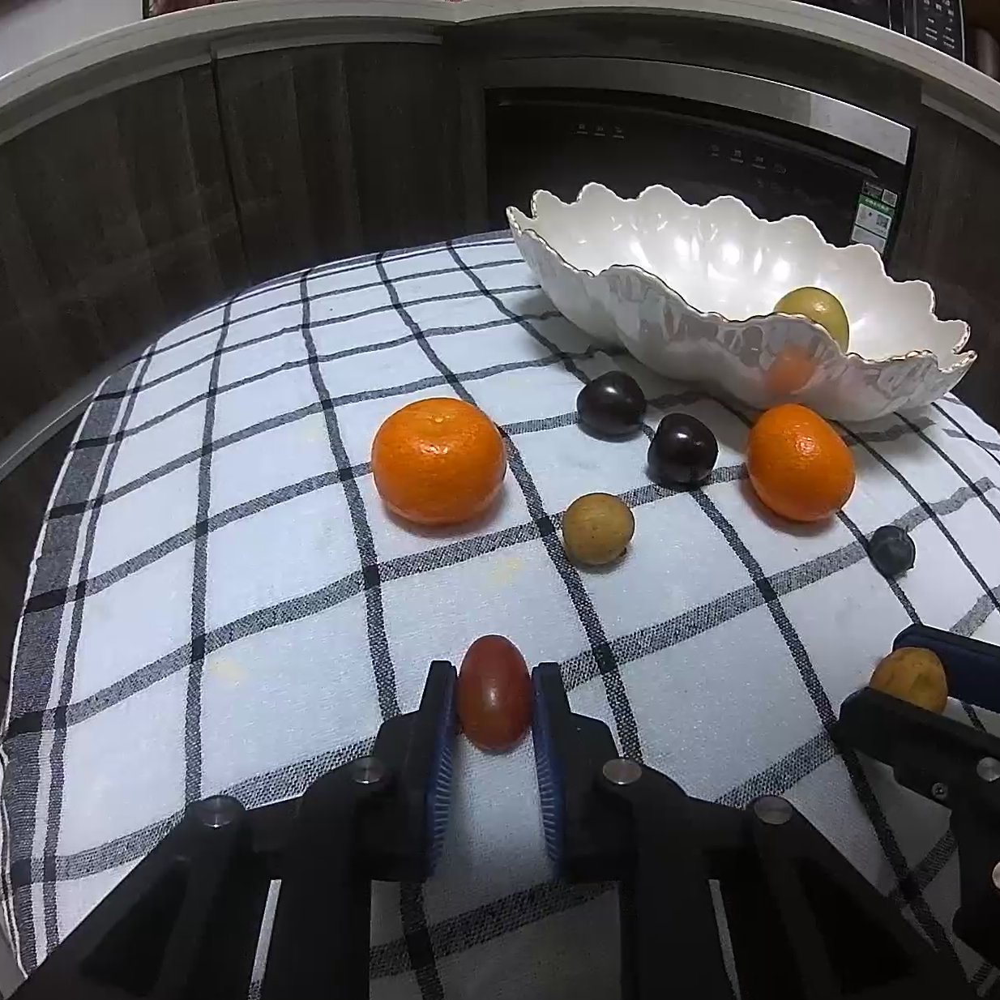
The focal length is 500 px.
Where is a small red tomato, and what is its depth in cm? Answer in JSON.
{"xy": [492, 696], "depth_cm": 11.2}
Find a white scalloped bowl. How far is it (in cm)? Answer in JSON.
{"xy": [659, 309], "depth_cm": 16.5}
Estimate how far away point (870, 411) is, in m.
0.165
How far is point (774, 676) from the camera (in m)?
0.126
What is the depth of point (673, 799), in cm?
7.0
